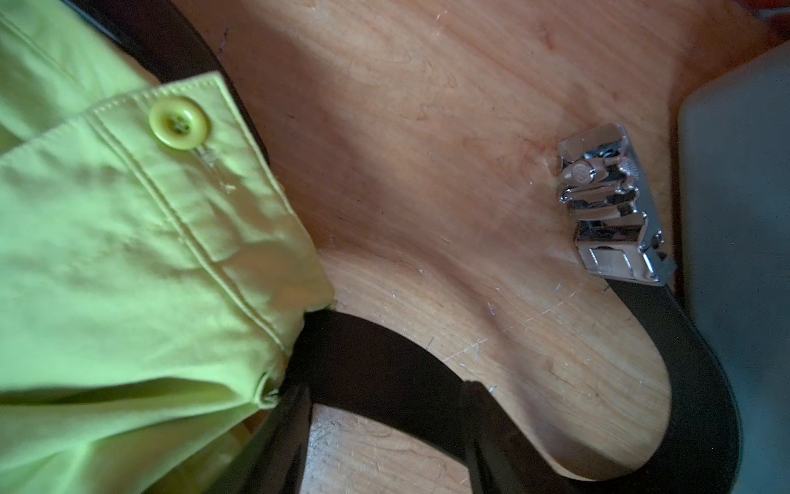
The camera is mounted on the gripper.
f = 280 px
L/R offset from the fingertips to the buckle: Right: 12 centimetres.
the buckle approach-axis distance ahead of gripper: 9 centimetres.
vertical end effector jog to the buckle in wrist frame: Up: 4 centimetres.
